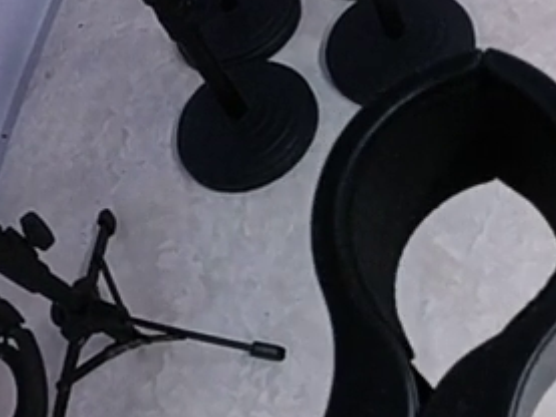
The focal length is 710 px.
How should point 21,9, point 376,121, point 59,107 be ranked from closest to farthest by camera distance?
point 376,121, point 59,107, point 21,9

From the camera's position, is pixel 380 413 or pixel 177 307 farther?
pixel 177 307

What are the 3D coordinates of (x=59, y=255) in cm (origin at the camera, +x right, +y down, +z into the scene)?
(-17.6, 3.7, 55.3)

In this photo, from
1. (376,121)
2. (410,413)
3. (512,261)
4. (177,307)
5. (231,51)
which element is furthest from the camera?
(231,51)

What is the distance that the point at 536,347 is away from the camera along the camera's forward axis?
8.8 centimetres

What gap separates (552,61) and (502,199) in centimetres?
12.0

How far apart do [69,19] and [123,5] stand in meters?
0.07

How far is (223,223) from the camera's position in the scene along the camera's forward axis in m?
0.51

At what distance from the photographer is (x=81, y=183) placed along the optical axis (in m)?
0.58

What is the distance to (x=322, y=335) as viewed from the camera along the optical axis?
447mm

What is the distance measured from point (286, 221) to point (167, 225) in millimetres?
95

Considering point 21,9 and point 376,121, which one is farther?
point 21,9

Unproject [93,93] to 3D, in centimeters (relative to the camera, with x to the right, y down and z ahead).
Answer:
(-16.9, -10.3, 62.8)

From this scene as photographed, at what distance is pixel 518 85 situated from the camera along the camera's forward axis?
4.16 inches

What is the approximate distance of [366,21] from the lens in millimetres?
535

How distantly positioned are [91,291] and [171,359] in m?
0.07

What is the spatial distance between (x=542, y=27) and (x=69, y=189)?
1.319 feet

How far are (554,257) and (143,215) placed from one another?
0.30 metres

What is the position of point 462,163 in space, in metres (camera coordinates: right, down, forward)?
(0.033, -0.008, 0.125)

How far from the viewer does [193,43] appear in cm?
44.9

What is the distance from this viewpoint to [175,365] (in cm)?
47.2

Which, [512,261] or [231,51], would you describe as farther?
[231,51]

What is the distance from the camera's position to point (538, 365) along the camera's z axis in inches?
3.53
